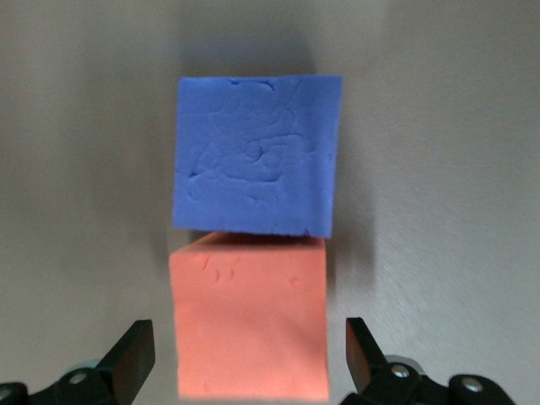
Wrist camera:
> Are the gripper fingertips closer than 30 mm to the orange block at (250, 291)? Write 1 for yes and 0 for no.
0
